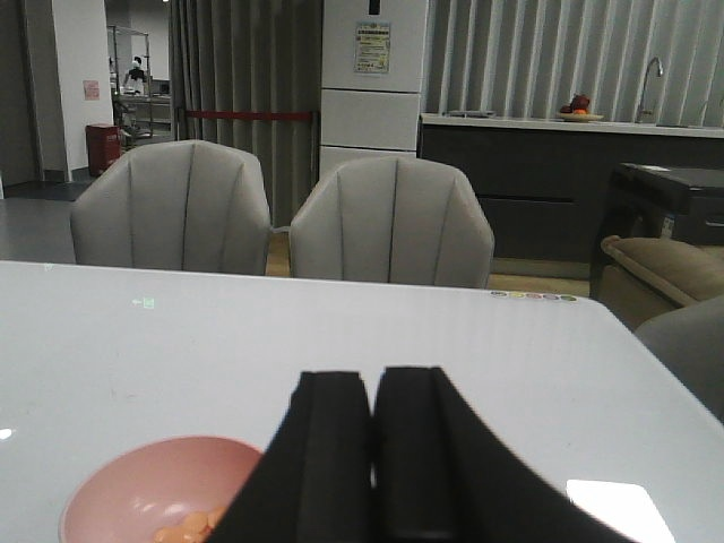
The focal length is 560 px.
Question: distance from camera to pixel (641, 507)?
A. 0.21 m B. 0.14 m C. 0.31 m D. 0.45 m
Answer: D

Question: Depth to pixel (338, 517), please.
A. 0.15 m B. 0.10 m C. 0.05 m D. 0.07 m
Answer: D

Question: Tell me if pixel (497, 410) is nearer to the camera than 0.34 m.
A. No B. Yes
Answer: A

Question: Work out how far pixel (162, 276) is from the camera's viewpoint.
A. 0.35 m B. 0.93 m C. 0.57 m D. 1.51 m
Answer: B

